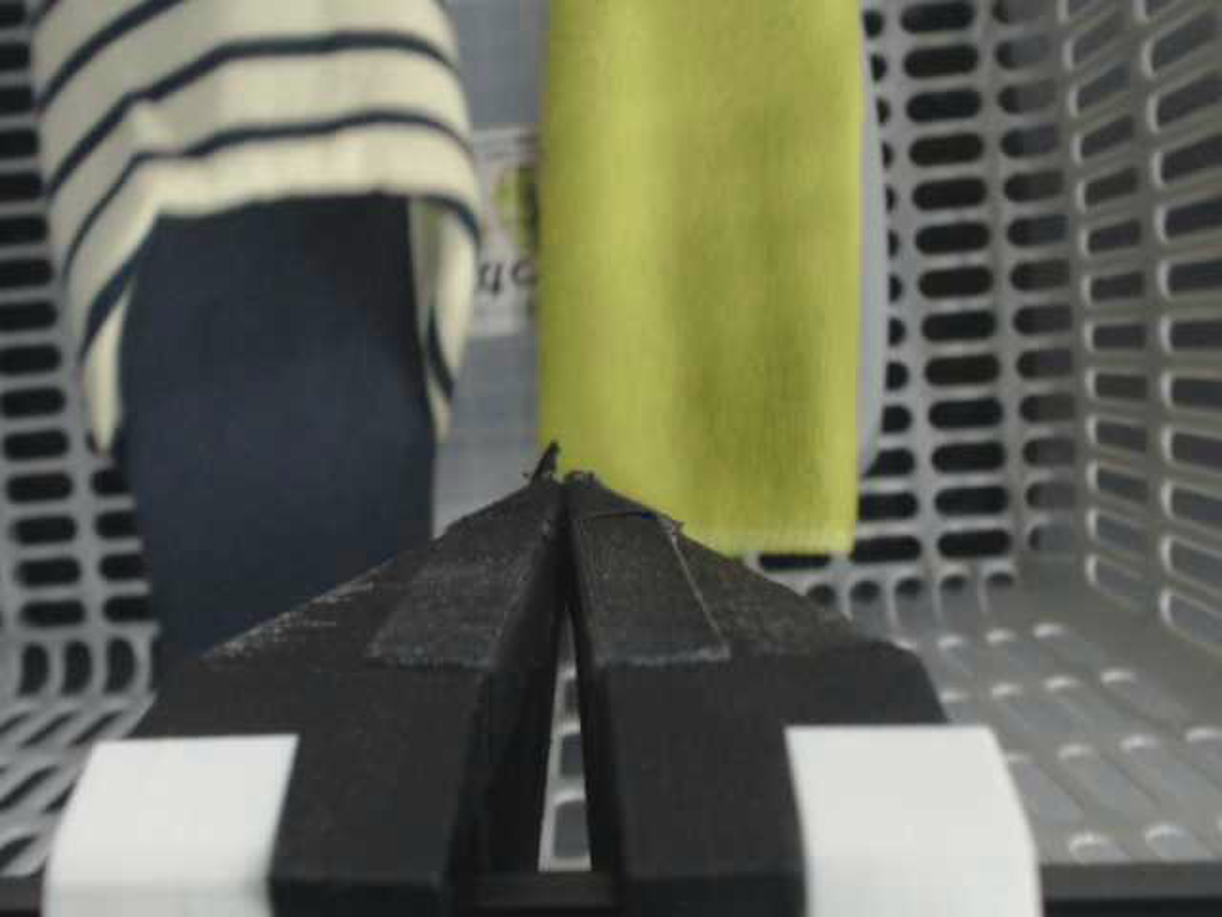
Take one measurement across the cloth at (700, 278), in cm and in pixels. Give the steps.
True size ≈ 8.1 cm
Endpoints: (537, 278), (863, 278)
Apparent size = 863 − 537 = 326 px
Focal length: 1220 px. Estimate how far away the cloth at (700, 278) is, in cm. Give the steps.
Depth = focal length × true size / apparent size = 1220 × 8.1 / 326 = 30.3 cm
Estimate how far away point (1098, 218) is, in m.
0.366
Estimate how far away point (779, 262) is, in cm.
29.5
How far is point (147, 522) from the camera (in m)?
0.314
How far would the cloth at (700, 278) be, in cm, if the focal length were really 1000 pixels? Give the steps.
Depth = focal length × true size / apparent size = 1000 × 8.1 / 326 = 24.8 cm
